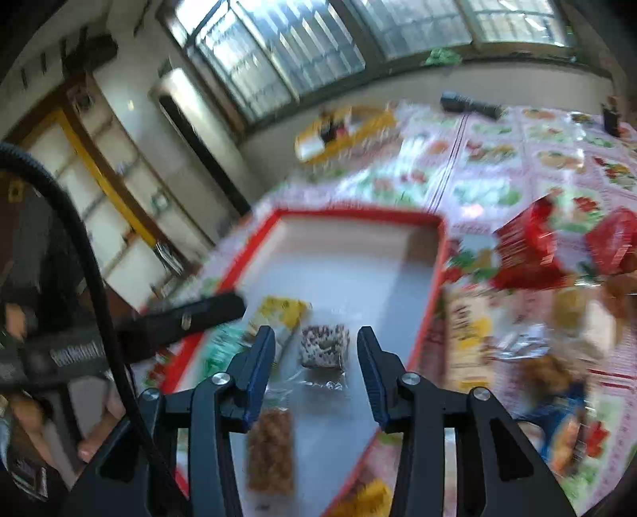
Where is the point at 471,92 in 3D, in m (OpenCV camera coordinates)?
(0.721, -0.821, 0.737)

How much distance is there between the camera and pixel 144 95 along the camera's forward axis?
4.023ft

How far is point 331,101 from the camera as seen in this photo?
3.957ft

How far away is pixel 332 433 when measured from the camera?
0.426 ft

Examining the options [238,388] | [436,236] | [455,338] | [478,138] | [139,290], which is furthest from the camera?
[139,290]

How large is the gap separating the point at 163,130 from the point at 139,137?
8.48 inches

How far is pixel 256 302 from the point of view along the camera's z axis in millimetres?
234

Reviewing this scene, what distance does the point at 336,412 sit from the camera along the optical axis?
0.456ft

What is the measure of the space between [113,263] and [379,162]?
6.669 feet

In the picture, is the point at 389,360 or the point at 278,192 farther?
the point at 278,192

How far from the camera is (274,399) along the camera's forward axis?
0.157 metres

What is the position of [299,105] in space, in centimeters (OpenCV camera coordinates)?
(-10.6, -107.8, 136.2)

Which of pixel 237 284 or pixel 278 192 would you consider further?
pixel 278 192

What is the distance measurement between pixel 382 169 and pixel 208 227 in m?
1.989

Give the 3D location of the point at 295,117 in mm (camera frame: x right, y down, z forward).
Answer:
(-136, -1017, 1413)

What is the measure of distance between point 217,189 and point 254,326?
2.123 meters

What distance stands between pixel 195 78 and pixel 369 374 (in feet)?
7.463

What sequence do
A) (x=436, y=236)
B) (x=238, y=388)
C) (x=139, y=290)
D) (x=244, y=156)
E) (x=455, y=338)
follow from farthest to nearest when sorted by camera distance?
1. (x=244, y=156)
2. (x=139, y=290)
3. (x=436, y=236)
4. (x=455, y=338)
5. (x=238, y=388)

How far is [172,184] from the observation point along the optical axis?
1.669 metres

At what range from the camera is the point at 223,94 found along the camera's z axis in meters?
1.565

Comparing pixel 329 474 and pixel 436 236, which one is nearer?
pixel 329 474

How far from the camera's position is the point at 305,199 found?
1.108ft

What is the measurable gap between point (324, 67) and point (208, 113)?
36.70 inches
